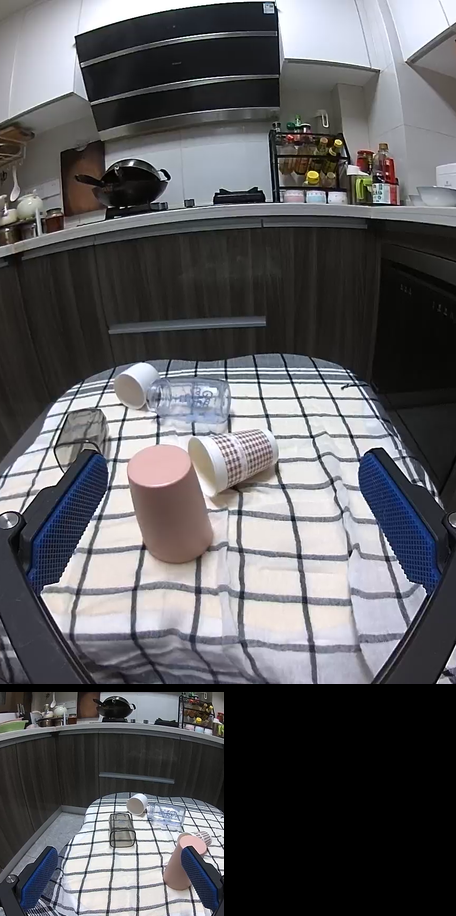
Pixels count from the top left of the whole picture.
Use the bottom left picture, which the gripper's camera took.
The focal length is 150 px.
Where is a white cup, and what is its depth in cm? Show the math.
Pixel: (137, 803)
Endpoints: (131, 796), (144, 812)
Span in pixels = √((144 - 131)² + (812 - 796)²) = 21 px
Actual span ≈ 6.9 cm
Distance from the camera = focal length × actual span / span in pixels = 150 × 6.9 / 21 = 49.3 cm
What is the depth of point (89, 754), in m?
1.114
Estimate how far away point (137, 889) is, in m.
0.280
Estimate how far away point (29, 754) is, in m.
0.835
